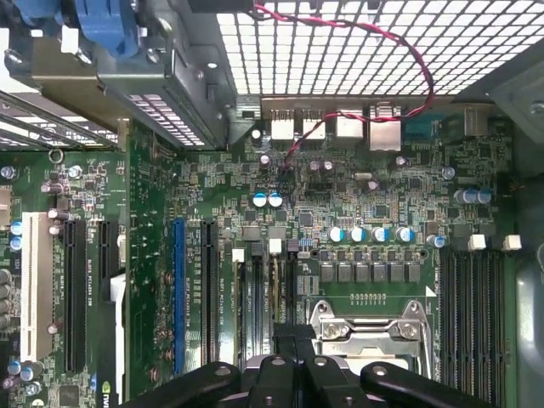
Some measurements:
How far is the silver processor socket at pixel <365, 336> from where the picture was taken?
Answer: 19.9 cm
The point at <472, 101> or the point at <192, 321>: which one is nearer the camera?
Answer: the point at <472, 101>
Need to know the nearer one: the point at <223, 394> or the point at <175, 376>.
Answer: the point at <223, 394>
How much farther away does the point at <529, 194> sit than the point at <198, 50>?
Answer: 7.1 cm
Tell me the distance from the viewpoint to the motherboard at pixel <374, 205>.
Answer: 20.5 cm
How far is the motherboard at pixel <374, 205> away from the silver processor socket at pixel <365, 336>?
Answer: 7.8 cm
